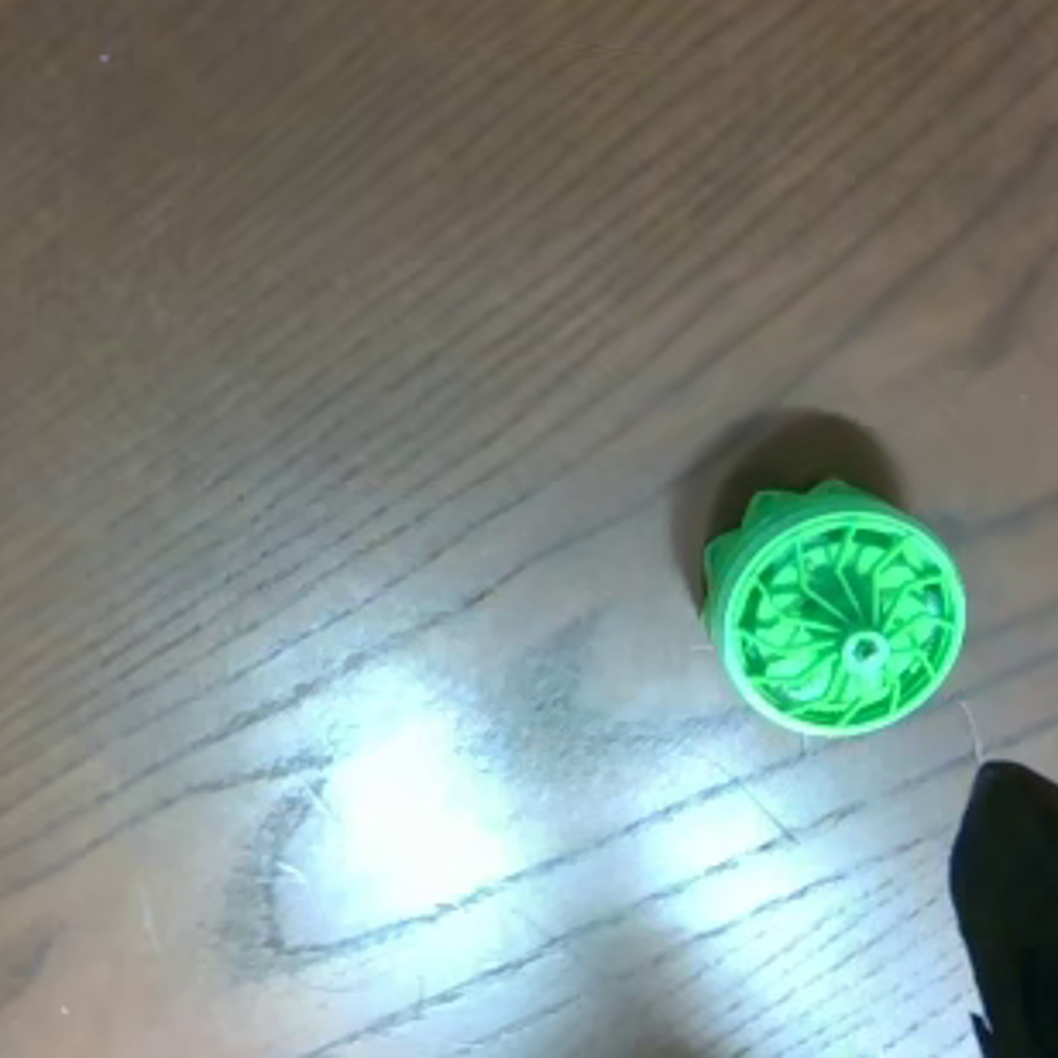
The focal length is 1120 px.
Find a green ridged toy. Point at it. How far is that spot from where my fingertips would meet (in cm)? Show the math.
Where the fingertips would meet: pixel (403, 844), depth ≈ 9.5 cm
Green ridged toy: pixel (833, 575), depth ≈ 22.8 cm
Forward = object depth - fingertip depth = 22.8 - 9.5 = 13.3 cm
Right of the fingertips ≈ 8.8 cm
Down from the fingertips ≈ -0.6 cm
Straight-line distance = √(forward² + right² + down²) = √(13.3² + 8.8² + (-0.6)²) = 16.0 cm
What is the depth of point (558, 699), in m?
0.262
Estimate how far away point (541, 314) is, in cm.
24.0
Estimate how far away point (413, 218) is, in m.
0.236
